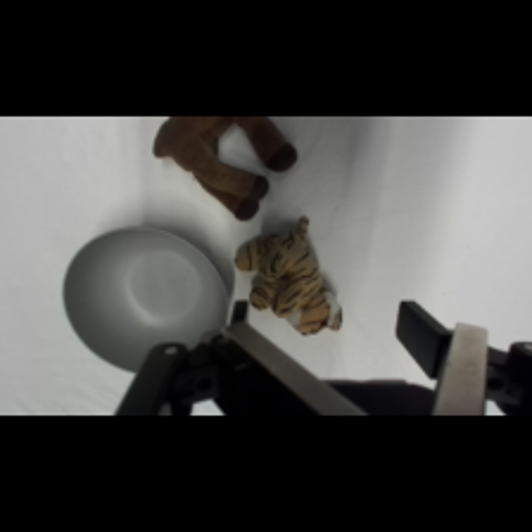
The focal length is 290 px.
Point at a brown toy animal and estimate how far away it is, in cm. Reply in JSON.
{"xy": [205, 160], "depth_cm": 28.4}
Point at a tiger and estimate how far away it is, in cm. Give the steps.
Pixel: (288, 276)
Endpoints: (267, 232), (305, 332)
Size in the image = √((305 - 267)² + (332 - 232)²) = 107 px
Physical size ≈ 12.5 cm
Depth = focal length × physical size / size in the image = 290 × 12.5 / 107 = 33.9 cm
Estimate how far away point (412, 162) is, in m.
0.324
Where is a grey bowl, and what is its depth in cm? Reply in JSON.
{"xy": [143, 290], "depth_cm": 36.8}
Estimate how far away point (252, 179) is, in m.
0.298
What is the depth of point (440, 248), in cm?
35.4
